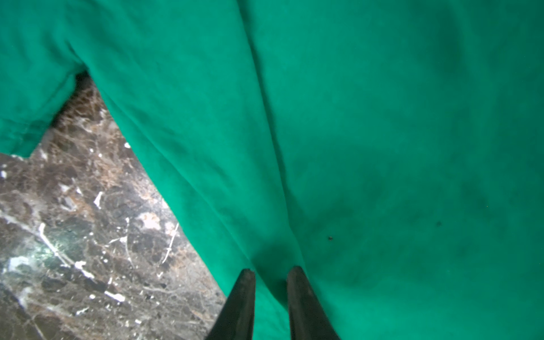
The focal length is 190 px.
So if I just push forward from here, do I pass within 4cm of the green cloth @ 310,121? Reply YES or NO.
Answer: NO.
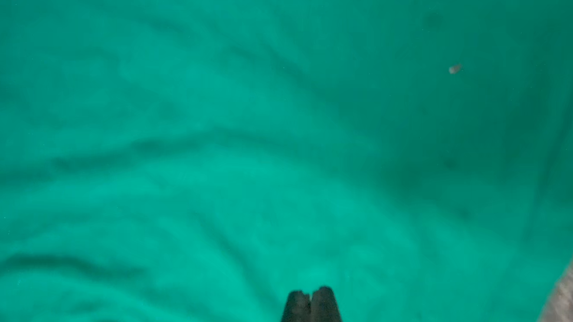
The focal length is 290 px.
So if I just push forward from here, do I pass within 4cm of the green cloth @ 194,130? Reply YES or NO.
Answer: NO.
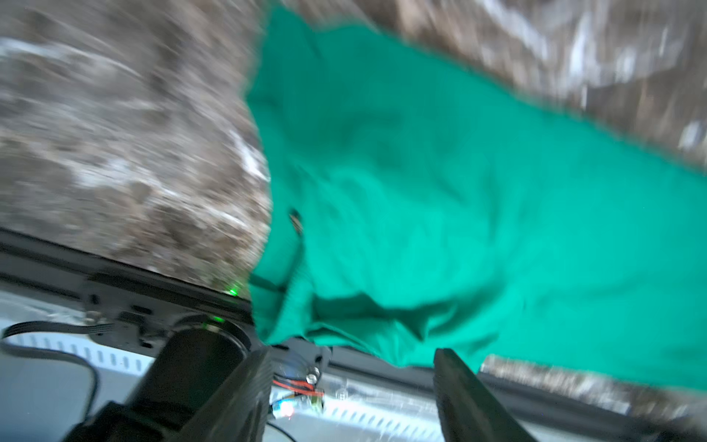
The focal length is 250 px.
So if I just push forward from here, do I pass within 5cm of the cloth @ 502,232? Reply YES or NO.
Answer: NO.
